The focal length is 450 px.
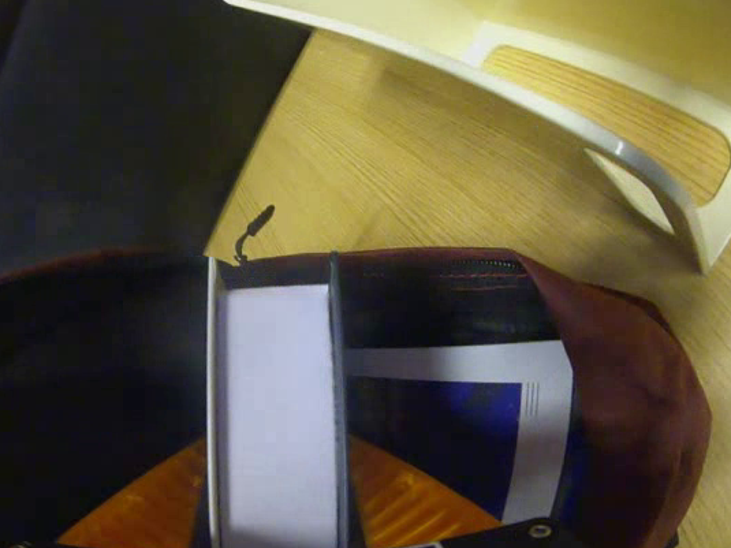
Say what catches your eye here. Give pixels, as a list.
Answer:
- schoolbag (618, 398)

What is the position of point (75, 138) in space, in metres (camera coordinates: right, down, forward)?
(-0.268, -0.148, 0.333)

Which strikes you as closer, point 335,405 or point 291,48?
point 335,405

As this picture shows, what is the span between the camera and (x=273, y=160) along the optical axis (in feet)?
1.475

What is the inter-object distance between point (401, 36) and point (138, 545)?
0.916ft

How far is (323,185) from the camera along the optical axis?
0.382 metres

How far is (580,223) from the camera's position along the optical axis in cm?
21.4

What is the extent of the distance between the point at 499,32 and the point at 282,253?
0.291 meters

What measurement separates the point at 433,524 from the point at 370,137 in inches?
12.58

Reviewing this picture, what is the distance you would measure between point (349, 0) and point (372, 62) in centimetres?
16.5

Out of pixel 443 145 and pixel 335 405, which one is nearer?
pixel 335 405

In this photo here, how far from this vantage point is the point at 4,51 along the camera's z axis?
22.7 centimetres

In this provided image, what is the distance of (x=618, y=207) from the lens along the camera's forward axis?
0.645ft

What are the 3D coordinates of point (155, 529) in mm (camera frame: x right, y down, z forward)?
(-44, 70, 79)

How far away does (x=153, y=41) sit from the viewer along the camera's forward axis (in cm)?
31.2

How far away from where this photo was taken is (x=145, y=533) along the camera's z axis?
76 millimetres

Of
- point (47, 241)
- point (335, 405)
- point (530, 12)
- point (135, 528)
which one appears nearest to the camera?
point (135, 528)

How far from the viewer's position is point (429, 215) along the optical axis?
29.1 centimetres
